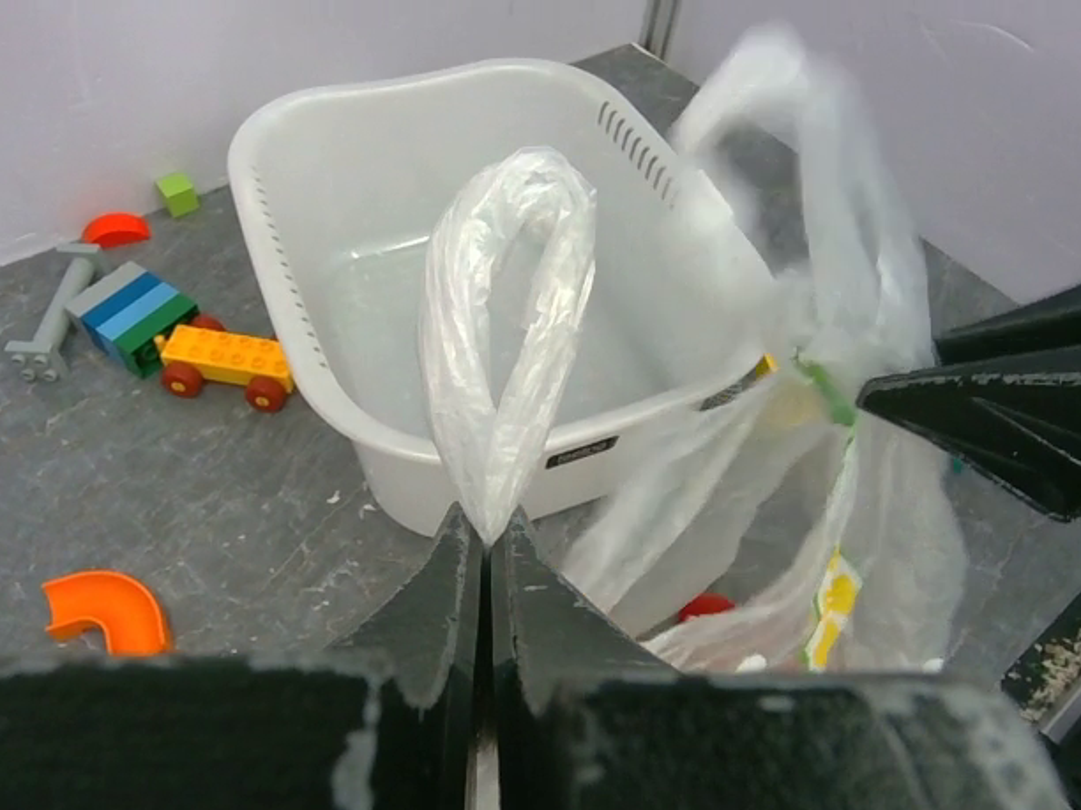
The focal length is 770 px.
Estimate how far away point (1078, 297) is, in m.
0.255
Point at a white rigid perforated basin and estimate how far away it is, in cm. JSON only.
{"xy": [354, 157], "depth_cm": 59.3}
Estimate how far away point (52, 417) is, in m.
0.549
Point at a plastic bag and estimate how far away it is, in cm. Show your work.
Position in the image: (527, 203)
Endpoints: (465, 513), (531, 148)
Size in the image = √((531 − 465)² + (513 − 148)²) = 371 px
Physical size ≈ 5.8 cm
Depth = focal length × physical size / size in the image = 770 × 5.8 / 371 = 12.0 cm
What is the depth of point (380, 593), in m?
0.488
